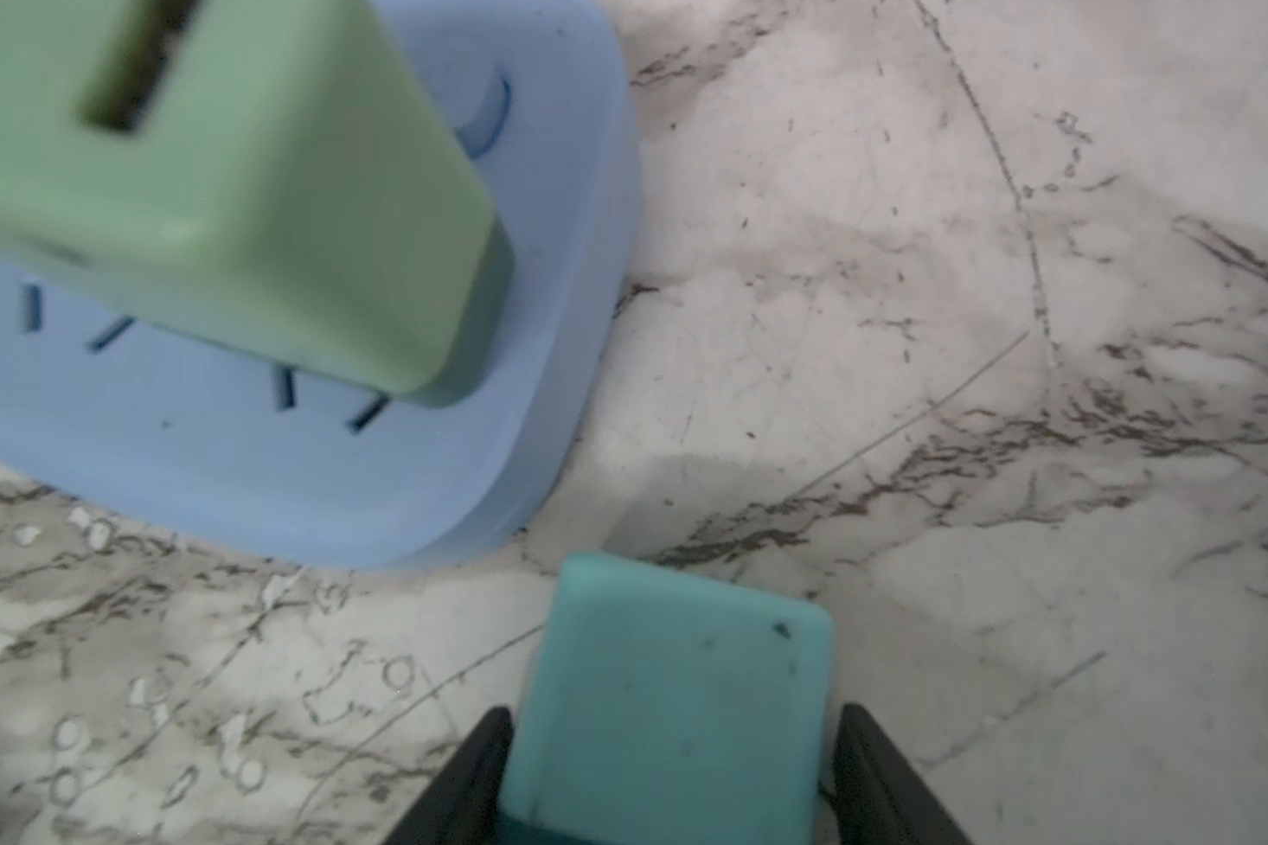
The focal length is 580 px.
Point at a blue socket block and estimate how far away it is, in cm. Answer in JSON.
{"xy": [662, 775], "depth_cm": 7.5}
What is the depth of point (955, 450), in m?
0.11
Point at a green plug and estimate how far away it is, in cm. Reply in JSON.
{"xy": [154, 109], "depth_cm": 3.8}
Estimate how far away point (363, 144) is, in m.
0.05
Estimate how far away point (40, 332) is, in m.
0.09
